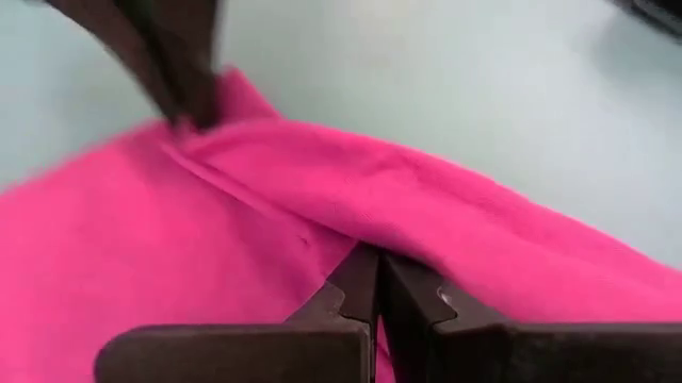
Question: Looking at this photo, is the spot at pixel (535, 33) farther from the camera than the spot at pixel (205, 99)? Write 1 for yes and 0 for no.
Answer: 1

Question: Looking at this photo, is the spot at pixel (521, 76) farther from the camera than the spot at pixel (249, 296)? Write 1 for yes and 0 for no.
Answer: 1

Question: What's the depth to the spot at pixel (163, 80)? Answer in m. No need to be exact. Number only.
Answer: 0.15

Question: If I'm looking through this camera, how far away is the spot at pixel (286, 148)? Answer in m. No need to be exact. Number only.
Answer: 0.14

